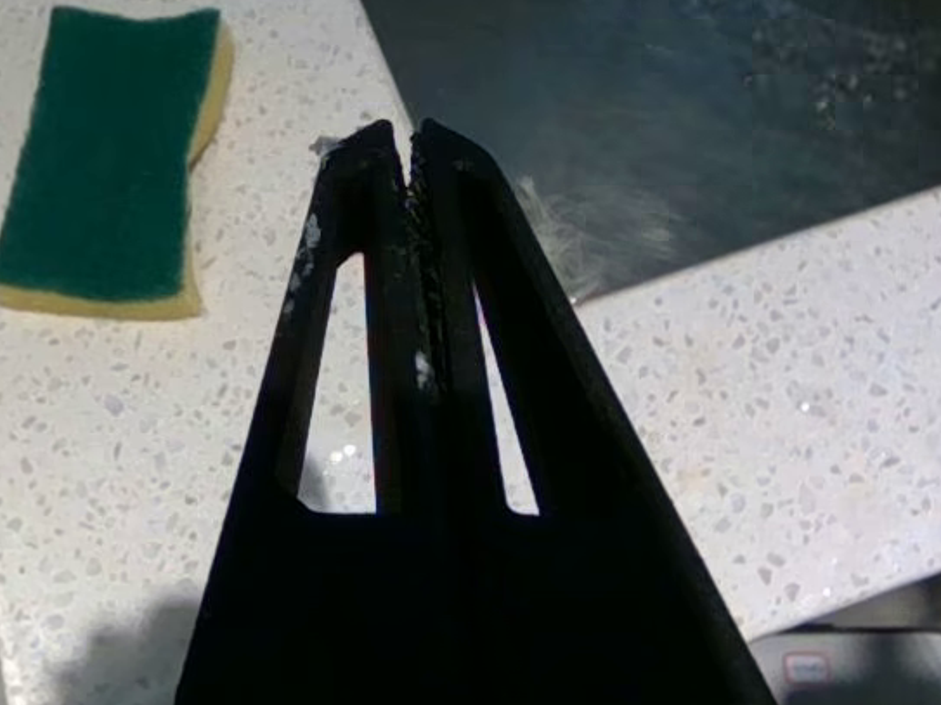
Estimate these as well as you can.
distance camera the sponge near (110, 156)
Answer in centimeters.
approximately 36.8cm
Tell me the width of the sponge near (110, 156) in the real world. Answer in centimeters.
approximately 5.9cm
